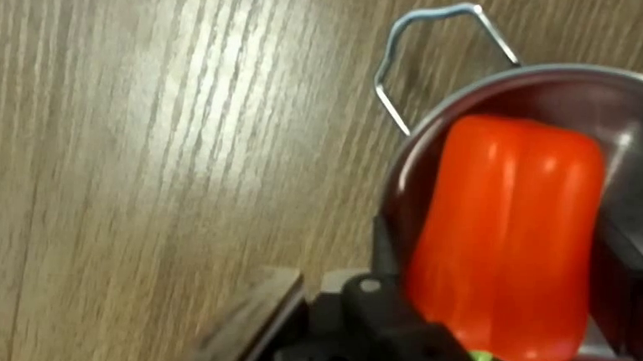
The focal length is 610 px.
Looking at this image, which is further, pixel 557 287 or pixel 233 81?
pixel 233 81

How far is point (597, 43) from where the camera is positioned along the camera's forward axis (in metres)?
0.169

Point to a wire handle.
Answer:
[440, 11]

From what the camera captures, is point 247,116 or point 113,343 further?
point 113,343

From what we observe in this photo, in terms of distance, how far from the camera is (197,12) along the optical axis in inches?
7.40

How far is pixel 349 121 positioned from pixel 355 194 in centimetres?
2.3

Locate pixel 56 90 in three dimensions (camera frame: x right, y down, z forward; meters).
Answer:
(-0.082, -0.028, 0.202)

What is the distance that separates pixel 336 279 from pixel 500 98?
6.5cm

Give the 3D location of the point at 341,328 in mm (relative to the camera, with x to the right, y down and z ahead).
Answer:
(4, 29, 119)

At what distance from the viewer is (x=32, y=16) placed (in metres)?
0.197

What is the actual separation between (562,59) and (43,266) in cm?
18.2

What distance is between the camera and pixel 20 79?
0.204m

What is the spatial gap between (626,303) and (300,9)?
11.9cm

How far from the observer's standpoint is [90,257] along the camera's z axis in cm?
21.6

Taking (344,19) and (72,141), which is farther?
(72,141)

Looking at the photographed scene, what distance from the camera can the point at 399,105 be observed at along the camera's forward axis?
18.5cm

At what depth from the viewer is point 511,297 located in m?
0.138

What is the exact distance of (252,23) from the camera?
0.186m

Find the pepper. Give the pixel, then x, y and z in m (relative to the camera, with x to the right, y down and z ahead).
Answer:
(507, 237), at (0.043, 0.013, 0.139)
